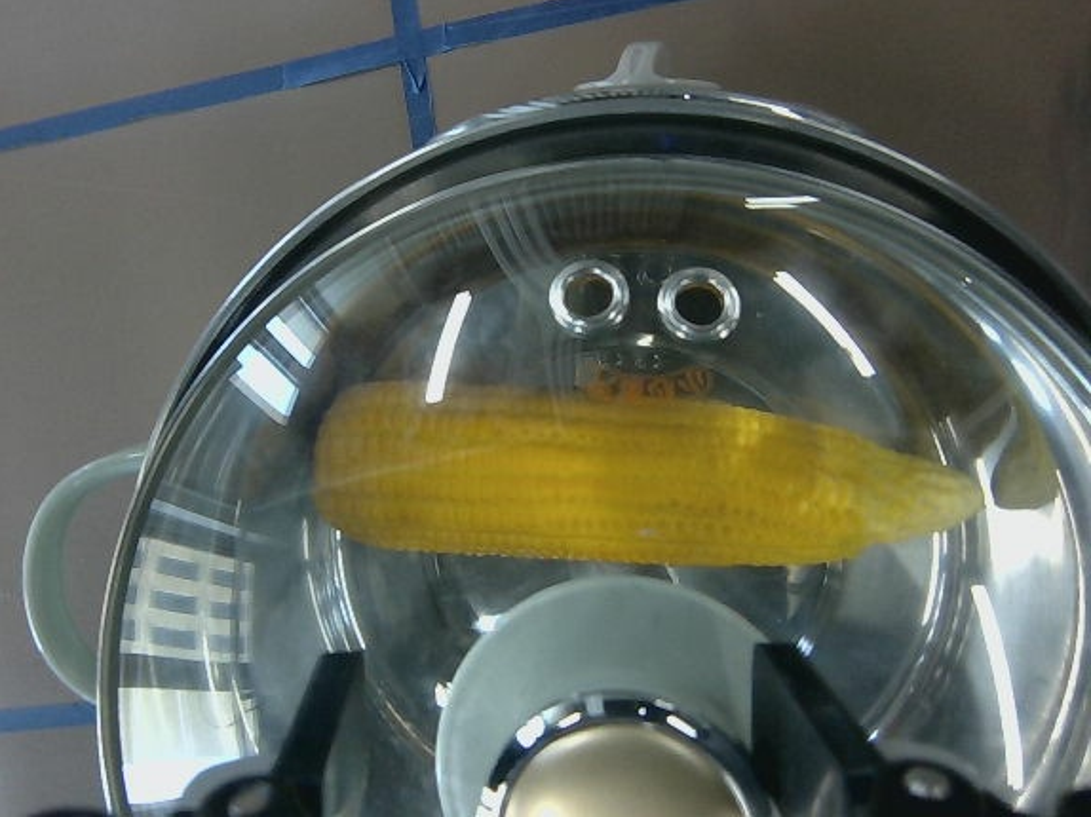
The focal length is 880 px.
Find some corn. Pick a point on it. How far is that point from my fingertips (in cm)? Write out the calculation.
Where the fingertips would meet: at (553, 685), depth ≈ 16.0 cm
Corn: at (637, 475), depth ≈ 22.7 cm
Forward = object depth - fingertip depth = 22.7 - 16.0 = 6.7 cm
Right of the fingertips ≈ 2.6 cm
Down from the fingertips ≈ -2.9 cm
Total distance = √(forward² + right² + down²) = √(6.7² + 2.6² + (-2.9)²) = 7.7 cm
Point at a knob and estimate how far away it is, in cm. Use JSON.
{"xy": [616, 778], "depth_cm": 13.6}
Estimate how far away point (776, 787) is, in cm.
13.7
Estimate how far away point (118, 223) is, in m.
0.348
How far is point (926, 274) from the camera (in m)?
0.191
